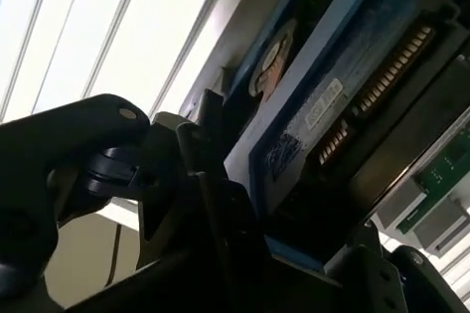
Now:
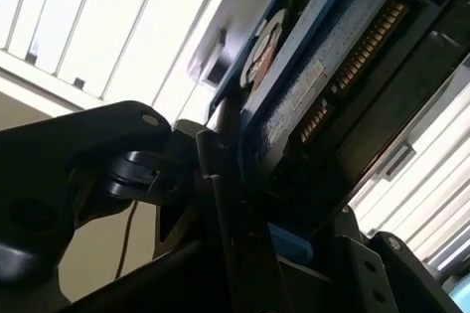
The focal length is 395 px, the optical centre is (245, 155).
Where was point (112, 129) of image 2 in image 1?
on the gripper
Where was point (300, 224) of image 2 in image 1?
moved
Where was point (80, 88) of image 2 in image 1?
hidden
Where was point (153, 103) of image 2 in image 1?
hidden
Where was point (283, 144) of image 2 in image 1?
moved
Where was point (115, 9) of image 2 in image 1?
[74, 38]
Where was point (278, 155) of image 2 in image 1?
moved
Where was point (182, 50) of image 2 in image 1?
[166, 91]
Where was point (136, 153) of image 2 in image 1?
moved
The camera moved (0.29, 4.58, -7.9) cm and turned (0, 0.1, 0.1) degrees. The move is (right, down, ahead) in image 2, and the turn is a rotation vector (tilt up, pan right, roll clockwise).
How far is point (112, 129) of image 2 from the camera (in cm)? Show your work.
Match in image 1: it moves with the camera, so can't triangulate
Depth ≈ 10.2 cm
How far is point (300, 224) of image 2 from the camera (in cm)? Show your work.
Match in image 1: it moved, so can't triangulate
Depth ≈ 11.7 cm
